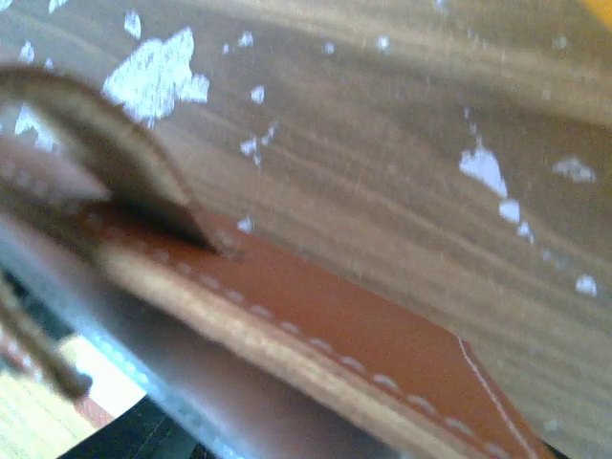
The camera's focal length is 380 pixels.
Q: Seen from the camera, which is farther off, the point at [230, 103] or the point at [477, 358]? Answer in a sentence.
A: Between the point at [230, 103] and the point at [477, 358], the object deeper in the scene is the point at [230, 103].
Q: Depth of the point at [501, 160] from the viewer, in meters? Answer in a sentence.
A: The camera sees the point at [501, 160] at a depth of 0.090 m.
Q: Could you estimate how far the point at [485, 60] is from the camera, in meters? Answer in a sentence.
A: The point at [485, 60] has a depth from the camera of 0.091 m.
